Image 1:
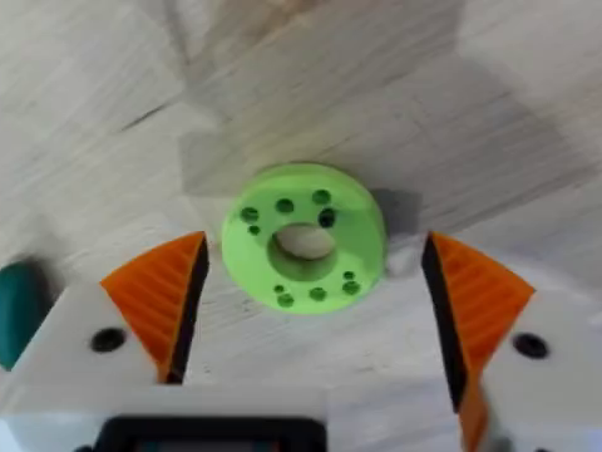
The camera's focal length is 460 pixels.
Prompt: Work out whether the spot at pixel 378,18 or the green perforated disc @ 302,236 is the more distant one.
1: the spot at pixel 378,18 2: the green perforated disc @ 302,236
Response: 2

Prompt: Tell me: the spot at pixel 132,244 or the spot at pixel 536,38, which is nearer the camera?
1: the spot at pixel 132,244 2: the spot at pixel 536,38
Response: 2

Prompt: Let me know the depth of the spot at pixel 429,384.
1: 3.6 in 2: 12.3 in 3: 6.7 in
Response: 2

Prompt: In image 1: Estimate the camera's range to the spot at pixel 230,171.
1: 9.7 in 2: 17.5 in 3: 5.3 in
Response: 1

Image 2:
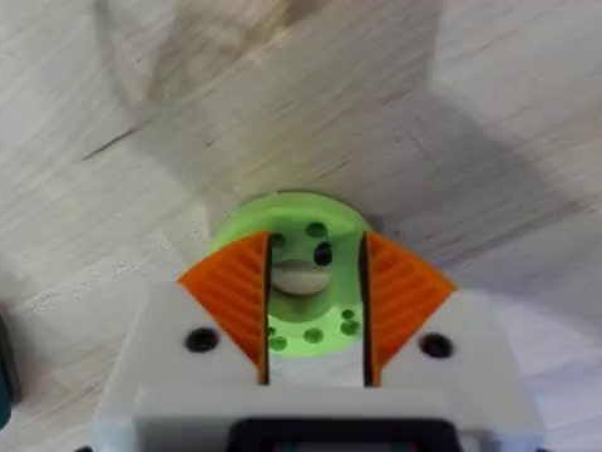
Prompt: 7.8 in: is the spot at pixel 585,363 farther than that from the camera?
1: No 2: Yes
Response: 2

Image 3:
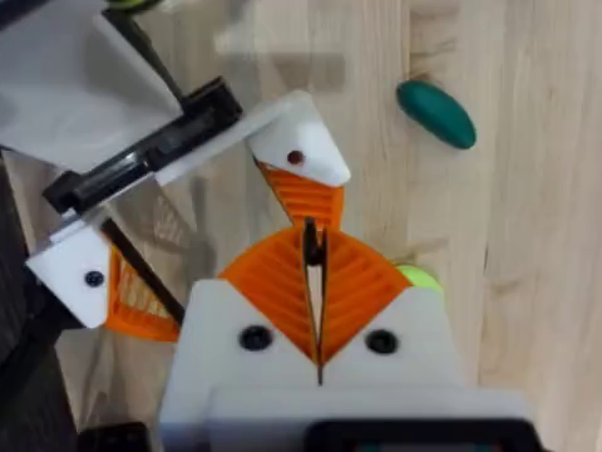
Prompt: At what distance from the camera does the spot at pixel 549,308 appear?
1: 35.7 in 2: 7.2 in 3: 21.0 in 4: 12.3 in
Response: 3

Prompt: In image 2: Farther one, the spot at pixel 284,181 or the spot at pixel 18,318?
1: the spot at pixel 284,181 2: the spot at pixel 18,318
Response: 2

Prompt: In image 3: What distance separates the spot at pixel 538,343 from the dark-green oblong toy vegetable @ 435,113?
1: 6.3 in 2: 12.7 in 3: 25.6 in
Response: 2

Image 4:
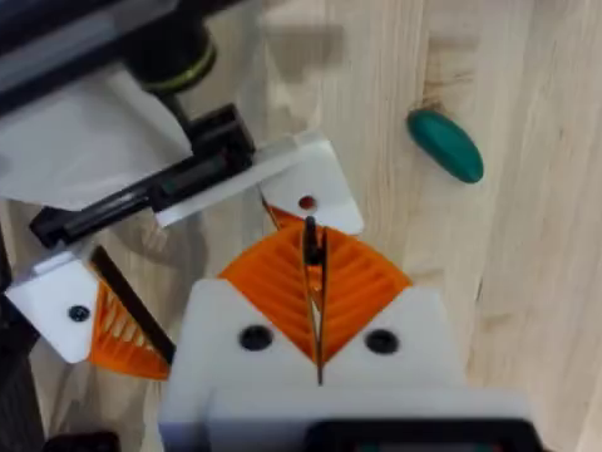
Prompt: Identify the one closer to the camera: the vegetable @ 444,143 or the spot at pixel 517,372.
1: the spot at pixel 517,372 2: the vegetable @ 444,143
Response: 2

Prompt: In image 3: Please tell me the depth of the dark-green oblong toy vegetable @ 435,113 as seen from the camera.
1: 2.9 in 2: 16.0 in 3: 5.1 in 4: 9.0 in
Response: 2

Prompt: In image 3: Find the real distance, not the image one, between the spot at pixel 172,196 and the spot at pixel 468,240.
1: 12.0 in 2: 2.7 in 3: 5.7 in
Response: 1

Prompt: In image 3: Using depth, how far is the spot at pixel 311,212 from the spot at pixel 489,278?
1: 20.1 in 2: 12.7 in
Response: 2

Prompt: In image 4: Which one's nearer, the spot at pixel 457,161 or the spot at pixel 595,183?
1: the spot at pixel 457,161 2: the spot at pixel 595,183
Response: 1

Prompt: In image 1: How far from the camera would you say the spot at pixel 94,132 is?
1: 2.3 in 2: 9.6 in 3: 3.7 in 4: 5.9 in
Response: 2

